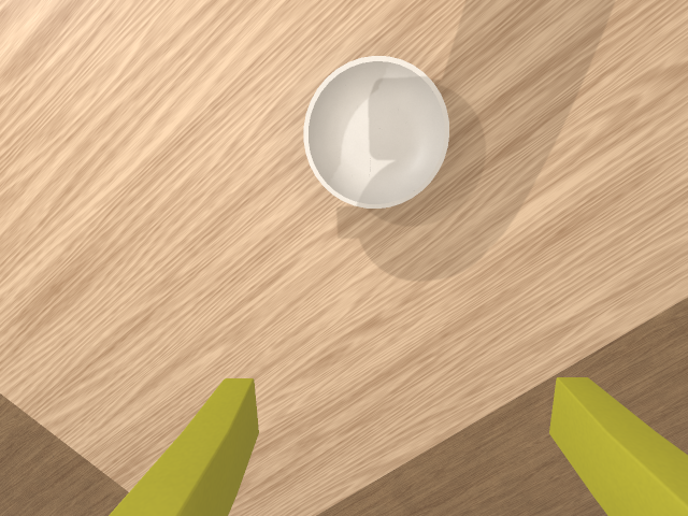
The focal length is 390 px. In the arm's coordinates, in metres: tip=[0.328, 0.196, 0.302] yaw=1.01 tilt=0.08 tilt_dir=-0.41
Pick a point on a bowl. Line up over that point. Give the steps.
Bowl: pixel (376, 132)
Where the gripper would land: (367, 214)
Offset right in the picture ≈ 0.007 m
Offset up in the picture ≈ 0.057 m
Picture right, in the arm's axes = (cos(yaw), sin(yaw)) = (cos(1.01), sin(1.01)) = (0.532, 0.847)
Picture up, in the arm's axes = (-sin(yaw), cos(yaw)) = (-0.847, 0.532)
Move = offset right × picture right + offset up × picture up = 0.007 × (0.532, 0.847) + 0.057 × (-0.847, 0.532) = (-0.045, 0.036) m
Goal = tip + move = (0.328, 0.196) + (-0.045, 0.036) = (0.283, 0.232) m
Length of the move = √((-0.045)² + 0.036²) = 0.058 m
Lined up before the move (within 0.02 m)? 0.058 ≥ 0.02, so no
